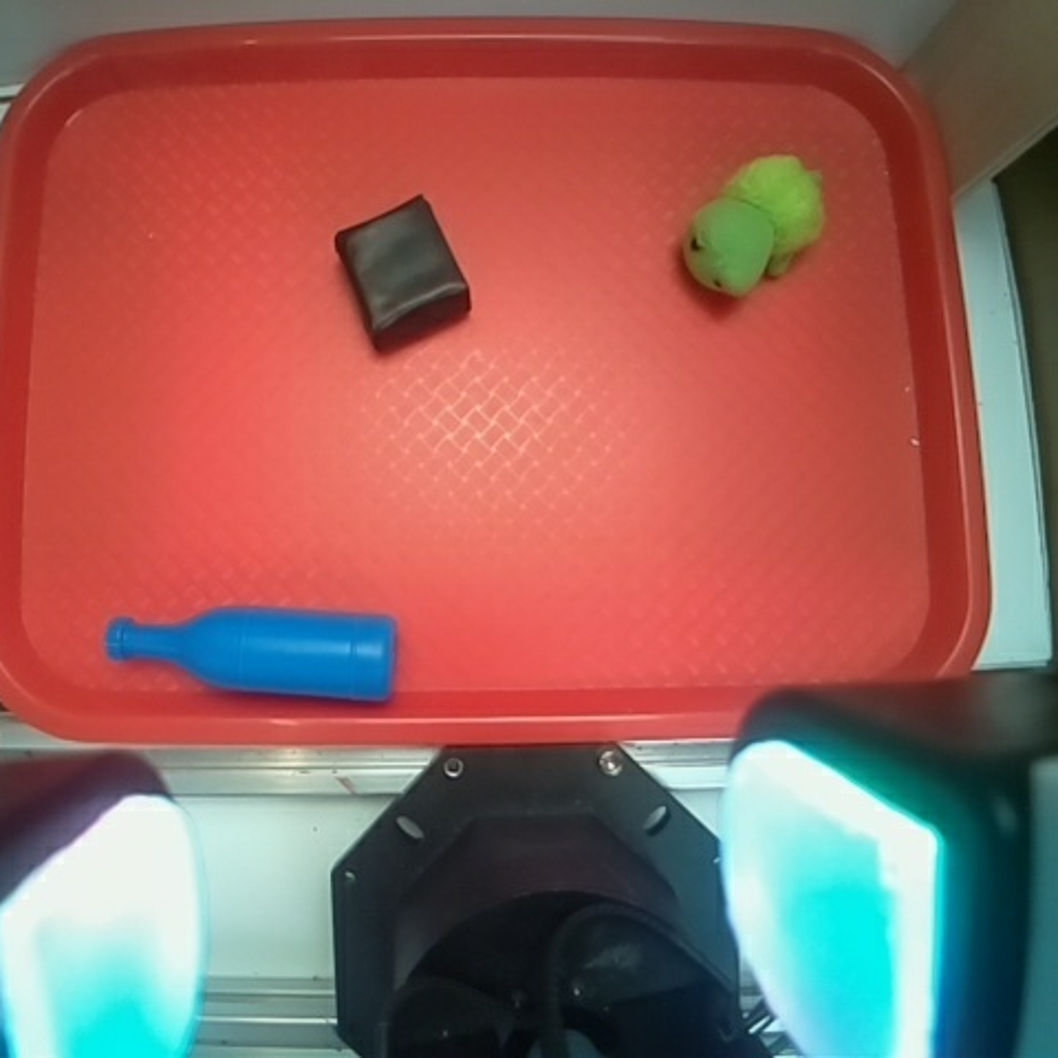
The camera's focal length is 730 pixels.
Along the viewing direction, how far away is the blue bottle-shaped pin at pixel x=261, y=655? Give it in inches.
around 10.6 in
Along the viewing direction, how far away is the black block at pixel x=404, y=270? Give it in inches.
around 11.2 in
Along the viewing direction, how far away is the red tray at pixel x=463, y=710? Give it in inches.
around 11.1 in
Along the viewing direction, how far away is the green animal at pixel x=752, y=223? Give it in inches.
around 11.0 in
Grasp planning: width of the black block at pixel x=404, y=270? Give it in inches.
around 1.6 in
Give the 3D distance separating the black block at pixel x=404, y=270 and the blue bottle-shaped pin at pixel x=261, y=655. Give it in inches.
around 6.2 in
